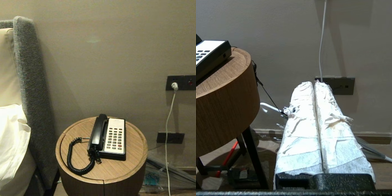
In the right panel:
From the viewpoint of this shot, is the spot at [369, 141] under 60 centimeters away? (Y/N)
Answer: N
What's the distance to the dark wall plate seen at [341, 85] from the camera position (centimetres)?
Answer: approx. 81.3 centimeters
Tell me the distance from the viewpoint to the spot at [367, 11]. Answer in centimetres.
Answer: approx. 63.4 centimeters
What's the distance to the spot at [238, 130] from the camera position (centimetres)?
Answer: approx. 49.1 centimeters
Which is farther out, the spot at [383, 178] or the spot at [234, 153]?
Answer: the spot at [234, 153]
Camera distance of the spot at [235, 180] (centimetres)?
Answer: approx. 85.0 centimeters
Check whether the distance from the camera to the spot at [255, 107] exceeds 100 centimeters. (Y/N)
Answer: N
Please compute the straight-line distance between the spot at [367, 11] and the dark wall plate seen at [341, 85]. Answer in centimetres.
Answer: approx. 31.4 centimeters
